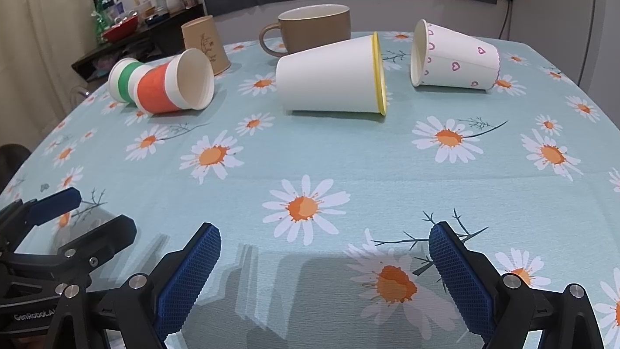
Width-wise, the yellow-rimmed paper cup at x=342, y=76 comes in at 5.7cm.
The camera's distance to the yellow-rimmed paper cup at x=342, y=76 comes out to 20.5cm.
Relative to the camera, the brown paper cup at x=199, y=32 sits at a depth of 33.0cm.
